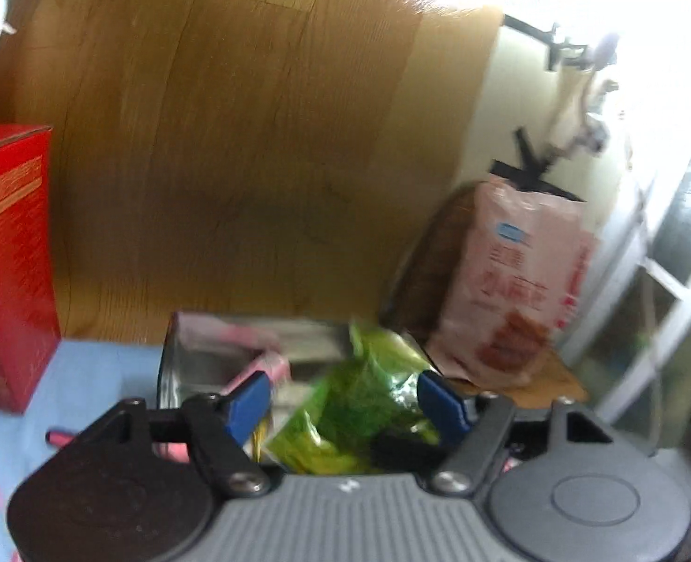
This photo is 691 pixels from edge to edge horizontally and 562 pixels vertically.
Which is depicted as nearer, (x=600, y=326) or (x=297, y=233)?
(x=297, y=233)

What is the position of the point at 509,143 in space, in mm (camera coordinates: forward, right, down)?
(348, 188, -160)

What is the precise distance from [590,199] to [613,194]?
82 mm

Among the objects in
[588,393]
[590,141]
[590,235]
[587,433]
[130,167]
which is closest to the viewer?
[587,433]

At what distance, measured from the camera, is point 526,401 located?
38.0 cm

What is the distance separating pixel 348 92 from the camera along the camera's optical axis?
24.7cm

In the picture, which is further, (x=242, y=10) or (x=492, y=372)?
(x=492, y=372)

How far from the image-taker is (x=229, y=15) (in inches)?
7.37

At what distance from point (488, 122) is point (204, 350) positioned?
34.8cm

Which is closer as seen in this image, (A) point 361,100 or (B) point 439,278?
(A) point 361,100

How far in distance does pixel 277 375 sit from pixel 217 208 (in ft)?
0.477

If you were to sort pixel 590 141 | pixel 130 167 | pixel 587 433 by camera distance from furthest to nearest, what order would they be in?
pixel 590 141
pixel 130 167
pixel 587 433

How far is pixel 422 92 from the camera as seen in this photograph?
0.859 feet

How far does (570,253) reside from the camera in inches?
13.92

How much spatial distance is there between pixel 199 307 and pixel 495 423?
307 mm

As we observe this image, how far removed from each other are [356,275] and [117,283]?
0.245 metres

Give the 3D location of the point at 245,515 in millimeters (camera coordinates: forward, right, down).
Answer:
(48, -17, 40)

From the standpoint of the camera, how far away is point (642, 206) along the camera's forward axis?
44.3 cm

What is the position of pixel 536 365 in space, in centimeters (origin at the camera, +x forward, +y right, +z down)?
(41.2, 25.9, 11.2)

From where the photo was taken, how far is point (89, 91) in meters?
0.181

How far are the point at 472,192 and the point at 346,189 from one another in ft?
0.494

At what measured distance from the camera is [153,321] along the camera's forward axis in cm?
29.8

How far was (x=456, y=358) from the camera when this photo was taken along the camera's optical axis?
1.250 ft
